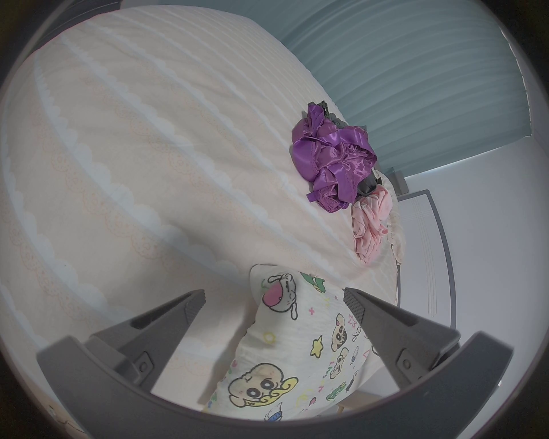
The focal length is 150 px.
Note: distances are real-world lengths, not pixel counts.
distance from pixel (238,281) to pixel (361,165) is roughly 15.4 in
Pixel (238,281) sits 5.4 in from the camera.
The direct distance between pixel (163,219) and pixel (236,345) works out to 5.3 in.
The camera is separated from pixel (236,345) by 4.5 in.
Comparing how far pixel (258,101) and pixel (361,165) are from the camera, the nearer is pixel (258,101).
